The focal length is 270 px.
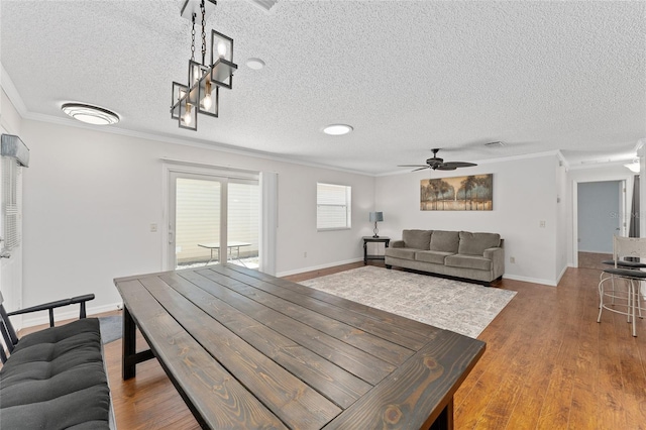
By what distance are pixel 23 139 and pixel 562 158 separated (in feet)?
26.8

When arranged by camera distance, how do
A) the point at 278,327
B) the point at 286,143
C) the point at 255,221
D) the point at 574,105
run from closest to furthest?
the point at 278,327
the point at 574,105
the point at 286,143
the point at 255,221

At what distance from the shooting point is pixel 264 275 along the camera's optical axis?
7.26ft

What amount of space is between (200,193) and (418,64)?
12.1ft

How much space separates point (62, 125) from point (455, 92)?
14.5ft

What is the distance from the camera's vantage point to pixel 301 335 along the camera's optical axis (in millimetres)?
1146

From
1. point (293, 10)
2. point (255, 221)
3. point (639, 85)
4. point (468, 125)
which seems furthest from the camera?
point (255, 221)

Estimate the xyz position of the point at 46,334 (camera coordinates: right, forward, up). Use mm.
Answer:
(-1758, 1688, -762)

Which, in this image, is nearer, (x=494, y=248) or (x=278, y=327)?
(x=278, y=327)

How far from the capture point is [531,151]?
475 centimetres

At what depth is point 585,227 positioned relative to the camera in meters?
8.09

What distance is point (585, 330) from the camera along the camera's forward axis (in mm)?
2889

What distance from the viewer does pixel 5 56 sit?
1908 mm

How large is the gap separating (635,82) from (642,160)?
287cm

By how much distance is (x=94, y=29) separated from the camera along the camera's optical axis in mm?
1643

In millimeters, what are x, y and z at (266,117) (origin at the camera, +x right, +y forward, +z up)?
(-662, 3133, 1151)

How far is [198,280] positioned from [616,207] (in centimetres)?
1088

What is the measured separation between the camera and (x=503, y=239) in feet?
17.3

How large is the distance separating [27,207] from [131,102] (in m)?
1.73

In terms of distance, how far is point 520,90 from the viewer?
2375mm

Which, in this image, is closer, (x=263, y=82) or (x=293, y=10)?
(x=293, y=10)

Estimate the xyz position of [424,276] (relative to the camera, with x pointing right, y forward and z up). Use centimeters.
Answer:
(206, 538, -124)

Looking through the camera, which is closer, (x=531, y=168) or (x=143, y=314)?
(x=143, y=314)
